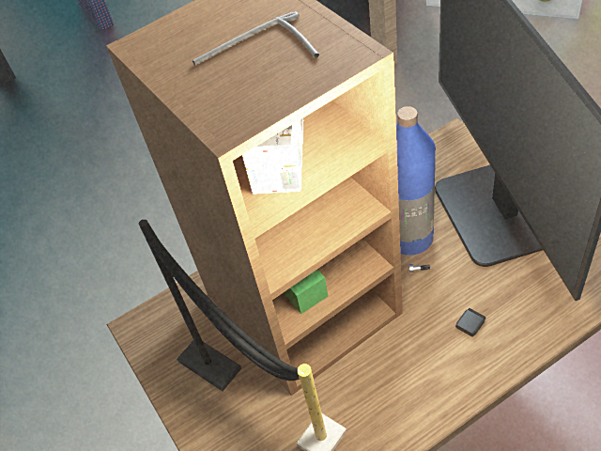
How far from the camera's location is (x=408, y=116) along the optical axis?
1128 mm

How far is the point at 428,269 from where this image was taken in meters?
1.31

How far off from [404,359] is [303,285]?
0.25m

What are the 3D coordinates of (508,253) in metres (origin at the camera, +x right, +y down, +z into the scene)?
(0.371, 0.049, 1.309)

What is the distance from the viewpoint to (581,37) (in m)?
2.69

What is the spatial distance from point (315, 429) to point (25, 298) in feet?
4.78

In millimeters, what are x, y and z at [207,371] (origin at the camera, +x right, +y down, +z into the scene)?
(-157, 245, 1231)

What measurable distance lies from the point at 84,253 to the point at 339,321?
132.7 cm

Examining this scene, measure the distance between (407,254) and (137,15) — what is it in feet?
7.29

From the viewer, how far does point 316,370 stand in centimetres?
120.7

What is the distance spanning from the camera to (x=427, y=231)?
130.9cm

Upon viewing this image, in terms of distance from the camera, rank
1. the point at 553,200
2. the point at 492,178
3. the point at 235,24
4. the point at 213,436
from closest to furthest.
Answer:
the point at 235,24, the point at 553,200, the point at 213,436, the point at 492,178

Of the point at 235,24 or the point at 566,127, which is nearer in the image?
the point at 235,24

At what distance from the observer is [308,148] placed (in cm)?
95.1

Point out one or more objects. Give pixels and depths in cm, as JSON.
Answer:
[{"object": "plug", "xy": [470, 322], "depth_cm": 122.8}, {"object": "bottle", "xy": [415, 183], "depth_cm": 119.4}]

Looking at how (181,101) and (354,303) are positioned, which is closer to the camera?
(181,101)

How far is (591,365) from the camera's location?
1895mm

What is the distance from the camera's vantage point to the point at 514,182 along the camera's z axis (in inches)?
48.50
